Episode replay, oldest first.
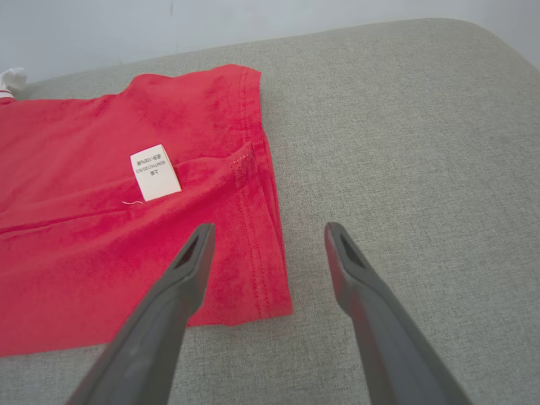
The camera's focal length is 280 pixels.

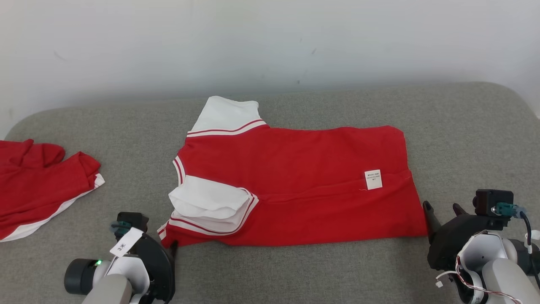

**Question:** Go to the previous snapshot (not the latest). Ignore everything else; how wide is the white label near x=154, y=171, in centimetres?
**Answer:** 2.5cm

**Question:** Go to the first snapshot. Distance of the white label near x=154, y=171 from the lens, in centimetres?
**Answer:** 17.7cm

